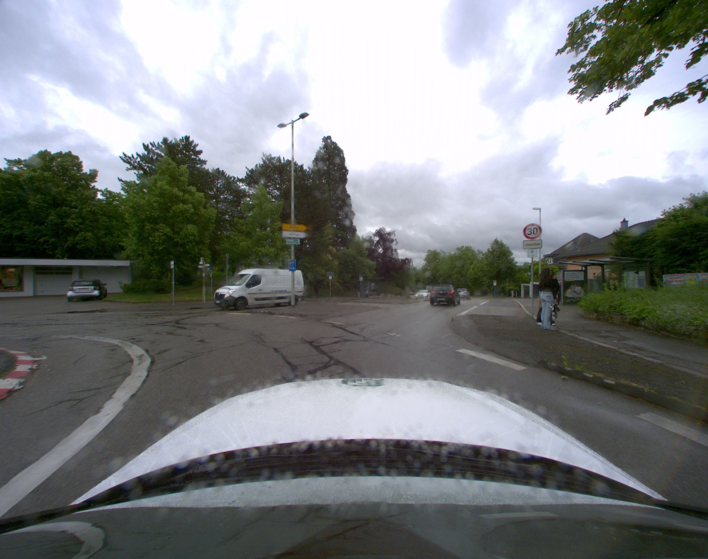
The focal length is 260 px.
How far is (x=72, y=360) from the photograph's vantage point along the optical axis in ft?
16.9

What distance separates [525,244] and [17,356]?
45.8 ft

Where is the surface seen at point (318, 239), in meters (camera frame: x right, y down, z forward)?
(-4.91, -4.64, 32.34)

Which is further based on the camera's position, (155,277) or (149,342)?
(155,277)

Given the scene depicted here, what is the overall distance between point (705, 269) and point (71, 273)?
1708 inches

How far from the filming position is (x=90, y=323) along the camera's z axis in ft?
34.5

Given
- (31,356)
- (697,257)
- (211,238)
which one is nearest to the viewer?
(31,356)

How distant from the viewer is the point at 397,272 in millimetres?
48995

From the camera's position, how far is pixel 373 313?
12.4 metres

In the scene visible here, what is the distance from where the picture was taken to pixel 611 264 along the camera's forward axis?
51.6 feet

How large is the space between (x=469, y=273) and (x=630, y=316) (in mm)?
65773

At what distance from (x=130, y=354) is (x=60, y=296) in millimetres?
27470

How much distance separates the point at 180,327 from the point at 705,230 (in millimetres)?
22178

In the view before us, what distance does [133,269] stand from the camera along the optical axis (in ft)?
88.0

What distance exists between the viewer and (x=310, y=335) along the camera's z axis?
7.36m

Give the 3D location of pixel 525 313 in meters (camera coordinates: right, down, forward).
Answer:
(7.91, 1.68, 12.57)

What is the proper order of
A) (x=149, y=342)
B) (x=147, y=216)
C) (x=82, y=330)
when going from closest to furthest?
1. (x=149, y=342)
2. (x=82, y=330)
3. (x=147, y=216)

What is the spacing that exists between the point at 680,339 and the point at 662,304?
49.2 inches

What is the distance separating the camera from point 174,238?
62.0 ft

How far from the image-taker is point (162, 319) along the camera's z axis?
37.5ft

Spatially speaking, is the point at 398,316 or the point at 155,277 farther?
the point at 155,277

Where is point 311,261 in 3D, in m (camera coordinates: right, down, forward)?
(-5.58, -1.90, 31.10)

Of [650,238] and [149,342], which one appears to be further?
[650,238]
